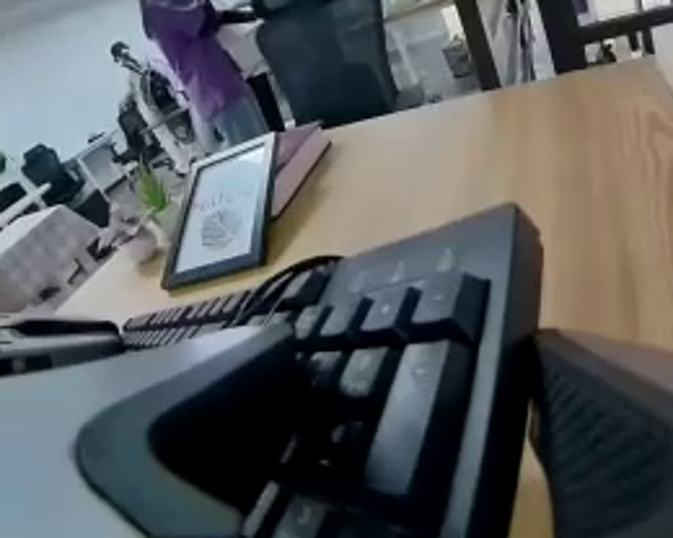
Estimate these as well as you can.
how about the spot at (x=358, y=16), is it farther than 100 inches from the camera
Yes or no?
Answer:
No.
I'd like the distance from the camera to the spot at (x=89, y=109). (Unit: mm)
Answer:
Roughly 4735 millimetres from the viewpoint.
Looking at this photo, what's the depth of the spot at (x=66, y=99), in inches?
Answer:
176.1 inches or so.
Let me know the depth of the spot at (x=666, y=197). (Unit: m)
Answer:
Roughly 0.229 metres from the viewpoint.
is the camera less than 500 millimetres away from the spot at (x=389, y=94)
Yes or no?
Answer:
No.
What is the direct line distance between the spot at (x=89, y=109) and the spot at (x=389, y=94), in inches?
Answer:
Roughly 204.9 inches in a straight line.
